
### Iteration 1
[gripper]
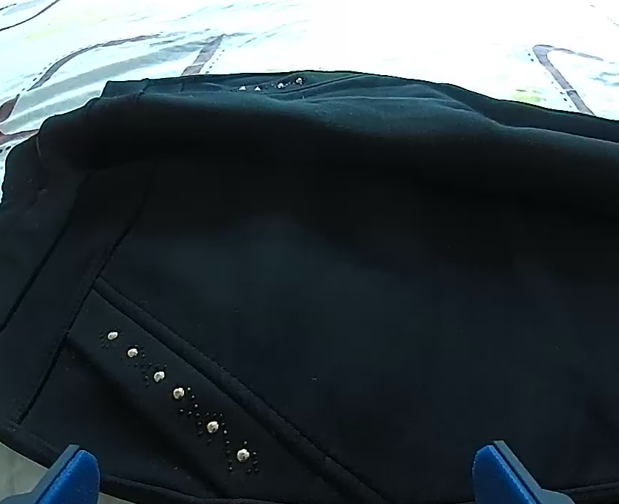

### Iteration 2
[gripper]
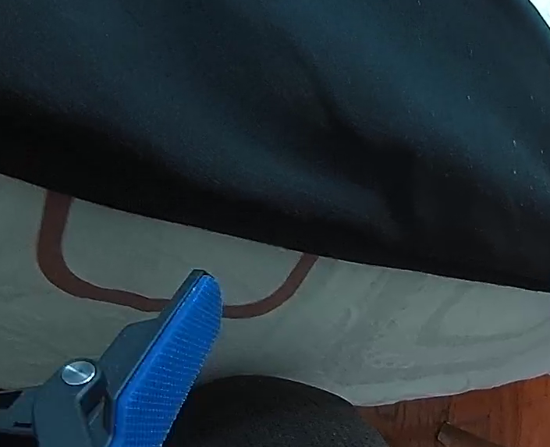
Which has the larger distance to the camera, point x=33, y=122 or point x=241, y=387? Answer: point x=241, y=387
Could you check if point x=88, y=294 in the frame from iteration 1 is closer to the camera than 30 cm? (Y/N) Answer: Y
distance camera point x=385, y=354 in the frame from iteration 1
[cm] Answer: 17.5 cm
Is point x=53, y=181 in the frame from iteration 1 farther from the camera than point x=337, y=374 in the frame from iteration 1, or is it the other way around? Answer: point x=53, y=181 in the frame from iteration 1
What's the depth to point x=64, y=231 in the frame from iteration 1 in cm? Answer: 22.7 cm
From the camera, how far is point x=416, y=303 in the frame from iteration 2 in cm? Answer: 21.6 cm
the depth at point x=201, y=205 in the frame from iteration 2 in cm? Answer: 13.0 cm
